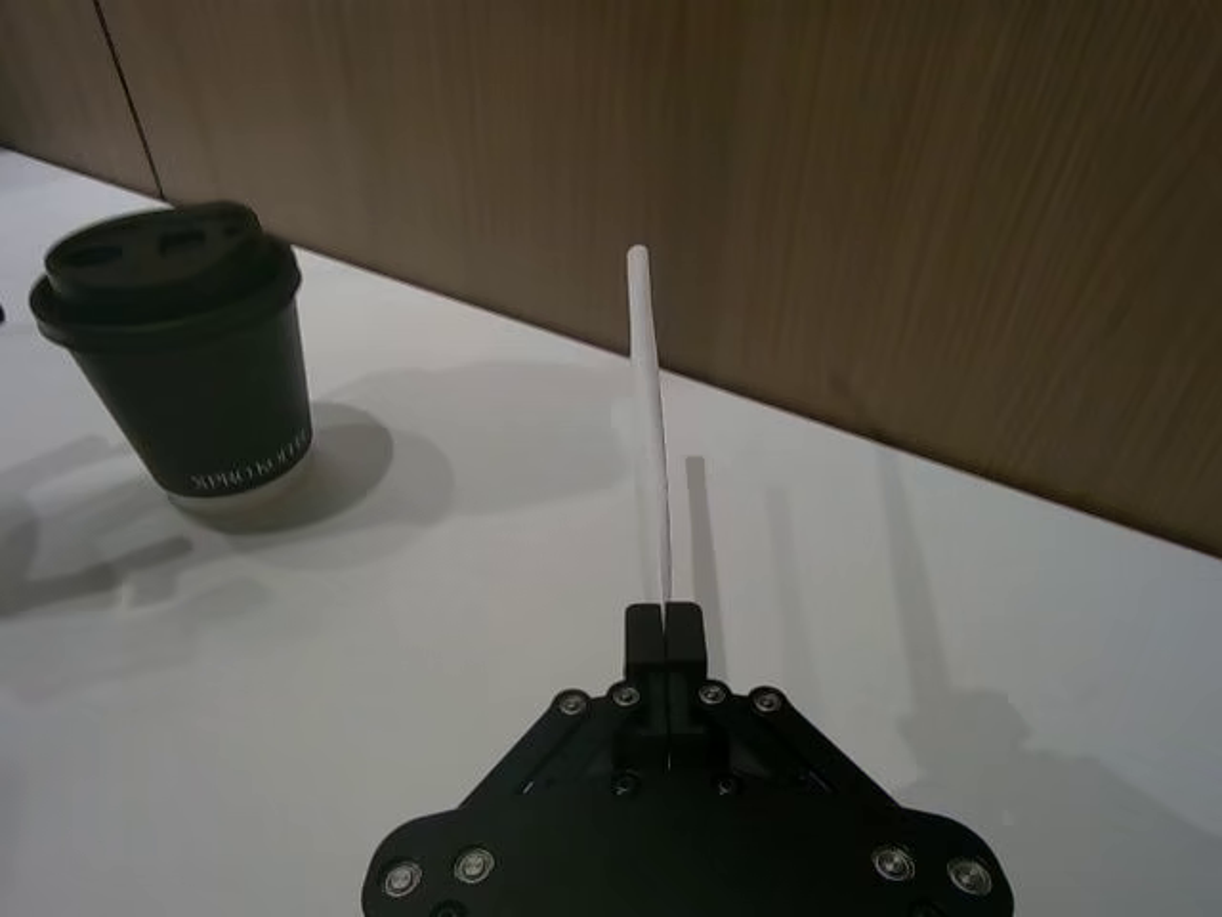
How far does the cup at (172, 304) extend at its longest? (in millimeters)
118 millimetres
